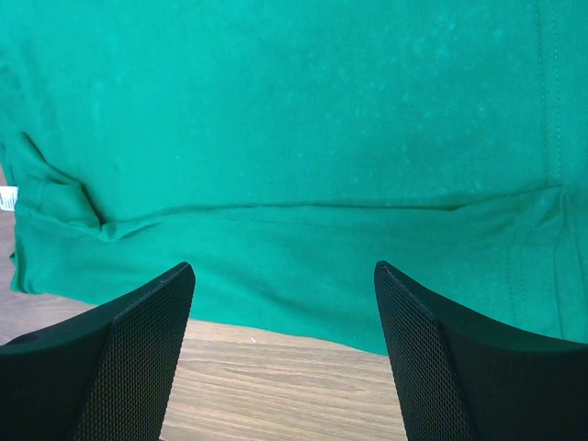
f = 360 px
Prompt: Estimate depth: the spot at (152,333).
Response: roughly 10.7 cm

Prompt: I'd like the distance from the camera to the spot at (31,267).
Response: roughly 45.4 cm

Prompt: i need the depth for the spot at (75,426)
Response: roughly 7.2 cm

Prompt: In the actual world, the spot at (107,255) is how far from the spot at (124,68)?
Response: roughly 18.9 cm

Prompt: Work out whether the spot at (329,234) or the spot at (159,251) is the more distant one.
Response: the spot at (159,251)

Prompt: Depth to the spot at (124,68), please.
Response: roughly 30.6 cm

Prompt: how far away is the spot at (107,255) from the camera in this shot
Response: roughly 37.7 cm

